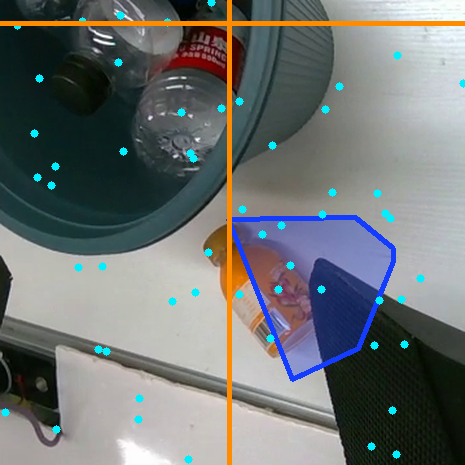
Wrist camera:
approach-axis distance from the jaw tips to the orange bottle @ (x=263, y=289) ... 13 cm
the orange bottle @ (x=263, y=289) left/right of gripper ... Right
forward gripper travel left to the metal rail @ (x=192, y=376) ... 12 cm
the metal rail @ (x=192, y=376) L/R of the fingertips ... Right
